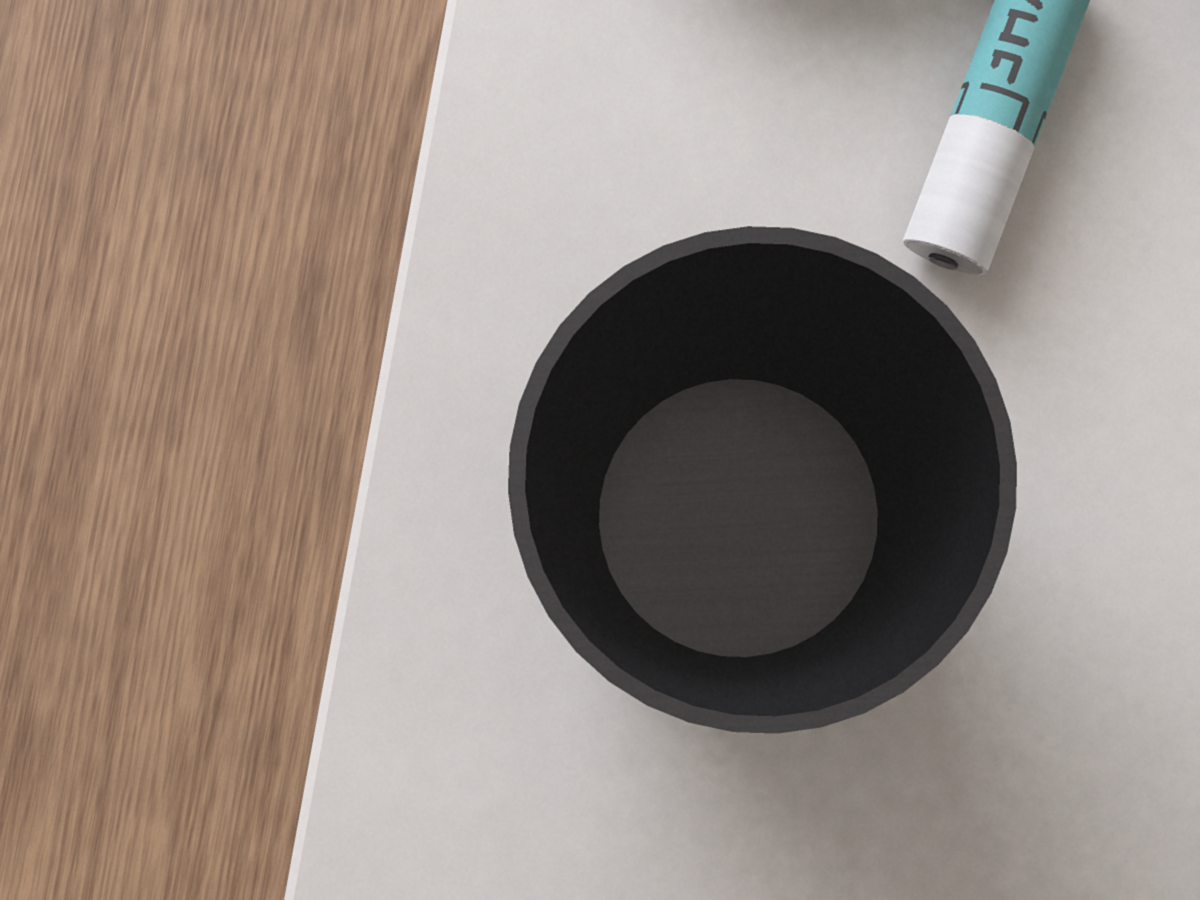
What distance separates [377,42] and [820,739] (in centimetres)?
97.7

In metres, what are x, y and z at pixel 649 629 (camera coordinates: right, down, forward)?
(0.010, 0.036, 0.621)

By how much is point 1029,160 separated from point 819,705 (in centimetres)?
14.4

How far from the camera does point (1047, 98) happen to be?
2.065ft

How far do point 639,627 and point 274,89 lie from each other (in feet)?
3.226

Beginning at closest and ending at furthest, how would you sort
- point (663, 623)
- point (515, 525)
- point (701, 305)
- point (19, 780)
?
point (515, 525) → point (701, 305) → point (663, 623) → point (19, 780)

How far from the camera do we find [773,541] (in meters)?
0.630

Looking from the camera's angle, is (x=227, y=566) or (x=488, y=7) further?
(x=227, y=566)

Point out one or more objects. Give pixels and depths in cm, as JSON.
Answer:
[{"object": "cup", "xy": [762, 479], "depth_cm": 63.1}]

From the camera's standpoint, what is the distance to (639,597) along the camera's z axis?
24.75 inches

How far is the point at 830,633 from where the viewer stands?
0.618 meters

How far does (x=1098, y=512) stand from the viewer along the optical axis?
63.5 cm

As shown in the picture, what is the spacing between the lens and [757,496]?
24.84 inches

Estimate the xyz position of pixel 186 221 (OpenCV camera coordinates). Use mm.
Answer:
(-206, -114, 1548)

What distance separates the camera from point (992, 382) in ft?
1.791

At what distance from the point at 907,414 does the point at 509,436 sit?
0.292 feet

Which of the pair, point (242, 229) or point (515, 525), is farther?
point (242, 229)

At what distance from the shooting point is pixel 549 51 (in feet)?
2.113
